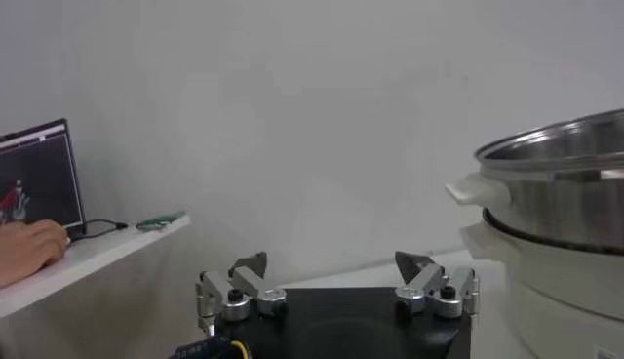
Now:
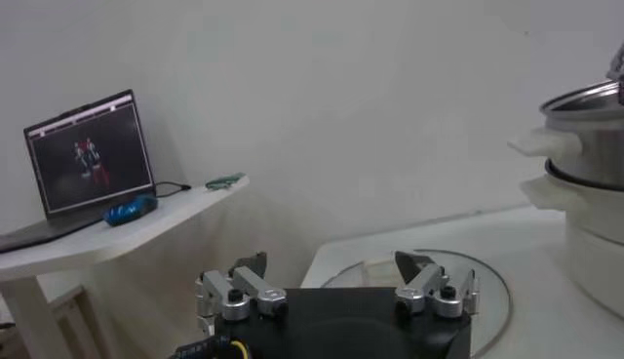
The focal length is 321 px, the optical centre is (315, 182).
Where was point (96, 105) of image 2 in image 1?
[22, 135]
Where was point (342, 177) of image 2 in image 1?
[292, 216]
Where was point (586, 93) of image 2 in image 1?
[516, 140]
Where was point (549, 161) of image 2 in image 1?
[486, 209]
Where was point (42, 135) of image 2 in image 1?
out of view
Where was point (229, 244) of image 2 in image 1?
[170, 288]
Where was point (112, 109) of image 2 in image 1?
[42, 139]
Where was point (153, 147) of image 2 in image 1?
[90, 181]
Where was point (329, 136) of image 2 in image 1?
[278, 173]
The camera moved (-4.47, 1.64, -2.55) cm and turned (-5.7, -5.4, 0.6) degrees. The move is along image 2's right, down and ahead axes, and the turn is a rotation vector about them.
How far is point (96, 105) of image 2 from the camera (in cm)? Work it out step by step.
Same point in image 1: (22, 135)
Lens distortion: small
With the camera's turn undone = (22, 135) rotated by (5.7, 5.4, -0.6) degrees = (68, 109)
Disparity in x = 68 − 96 = -28 px
Pixels from centre = 68 − 315 = -247 px
Depth = (focal length × move right − pixels from centre × move ahead) / disparity = (321 × (-4.47) − (-247) × (-2.55)) / (-28) = (-1434.87 − 629.85) / (-28) = -2064.72 / (-28) = 73.7 cm
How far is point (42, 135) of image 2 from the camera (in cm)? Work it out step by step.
Same point in image 1: out of view, so can't triangulate
Estimated depth ≈ 80.3 cm
